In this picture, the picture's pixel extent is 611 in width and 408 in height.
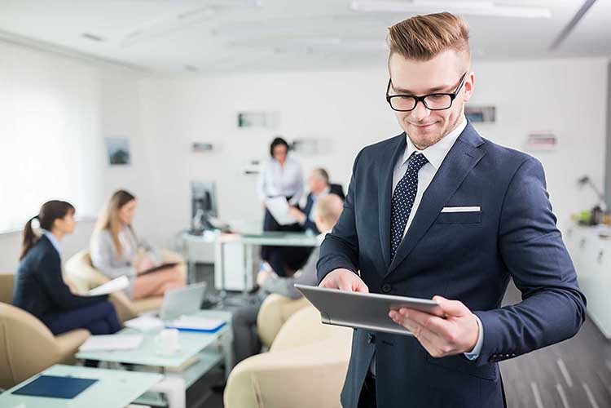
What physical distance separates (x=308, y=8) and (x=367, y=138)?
9.85ft

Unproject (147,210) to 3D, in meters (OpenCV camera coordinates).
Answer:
(-2.28, 0.09, 7.66)

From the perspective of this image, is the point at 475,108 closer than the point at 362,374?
No

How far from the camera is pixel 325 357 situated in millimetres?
2201

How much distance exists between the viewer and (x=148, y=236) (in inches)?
303

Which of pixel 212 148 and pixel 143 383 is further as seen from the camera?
pixel 212 148

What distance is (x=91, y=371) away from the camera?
2.75 metres

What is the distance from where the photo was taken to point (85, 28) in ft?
15.9

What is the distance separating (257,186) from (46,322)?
3676mm

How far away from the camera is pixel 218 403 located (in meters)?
3.46

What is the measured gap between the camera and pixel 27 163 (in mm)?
5375

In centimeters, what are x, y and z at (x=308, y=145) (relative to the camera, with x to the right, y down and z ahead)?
(4, -79, 726)

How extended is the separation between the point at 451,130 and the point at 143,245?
4.83m

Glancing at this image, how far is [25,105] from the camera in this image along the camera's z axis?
539cm

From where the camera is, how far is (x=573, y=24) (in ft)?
15.2

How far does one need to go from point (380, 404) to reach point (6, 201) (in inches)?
195

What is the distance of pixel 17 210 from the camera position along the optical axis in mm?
5219

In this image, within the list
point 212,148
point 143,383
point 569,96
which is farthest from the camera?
point 212,148

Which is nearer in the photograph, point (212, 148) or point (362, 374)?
point (362, 374)

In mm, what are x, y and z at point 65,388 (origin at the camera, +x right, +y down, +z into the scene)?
(-1126, 862, 2498)

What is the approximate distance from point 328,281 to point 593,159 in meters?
6.30

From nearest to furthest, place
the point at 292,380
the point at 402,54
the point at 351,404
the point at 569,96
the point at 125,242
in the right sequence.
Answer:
1. the point at 402,54
2. the point at 351,404
3. the point at 292,380
4. the point at 125,242
5. the point at 569,96

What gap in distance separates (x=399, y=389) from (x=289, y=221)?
4.83 meters
